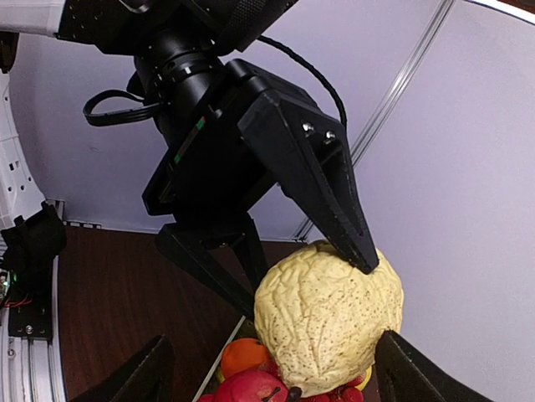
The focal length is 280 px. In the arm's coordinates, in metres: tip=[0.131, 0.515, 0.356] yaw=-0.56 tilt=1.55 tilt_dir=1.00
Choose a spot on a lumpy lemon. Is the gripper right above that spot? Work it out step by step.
Lumpy lemon: pixel (330, 331)
Spot straight below the gripper: (276, 351)
Gap right in the image ≈ 0.011 m
Gap up in the image ≈ 0.000 m
Image right, in the arm's axes = (cos(yaw), sin(yaw)) = (cos(-0.56), sin(-0.56)) = (0.847, -0.531)
Image up, in the arm's axes = (-sin(yaw), cos(yaw)) = (0.531, 0.847)
Move = gap right * image right + gap up * image up = 0.011 * (0.847, -0.531) + 0.000 * (0.531, 0.847) = (0.009, -0.006) m
New position = tip + move = (0.131, 0.515) + (0.009, -0.006) = (0.140, 0.509) m
Distance to move = sqrt(0.009^2 + (-0.006)^2) = 0.011 m
Lined up (within 0.02 m)? 0.011 < 0.02, so yes
